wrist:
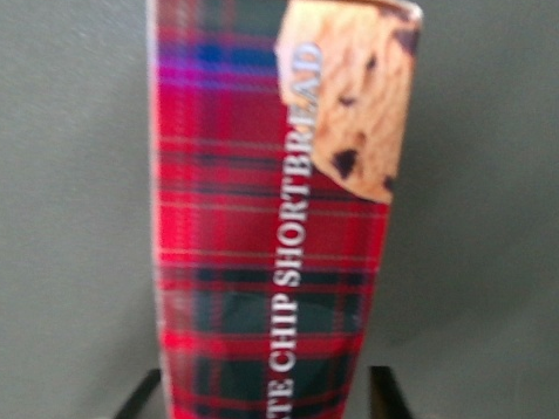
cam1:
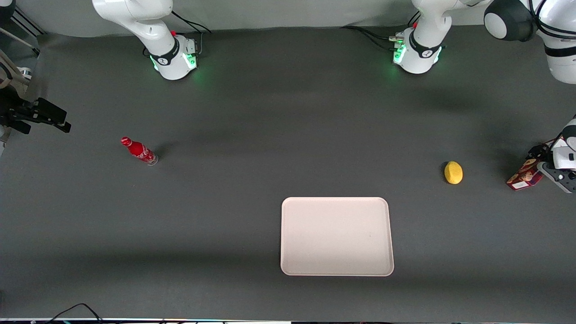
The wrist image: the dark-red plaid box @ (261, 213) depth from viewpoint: 96 mm
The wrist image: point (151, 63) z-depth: 150 mm
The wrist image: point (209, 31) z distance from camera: 86 mm
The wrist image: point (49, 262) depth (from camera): 164 mm
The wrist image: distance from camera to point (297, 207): 97 mm
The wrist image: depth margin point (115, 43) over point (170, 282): 44 mm
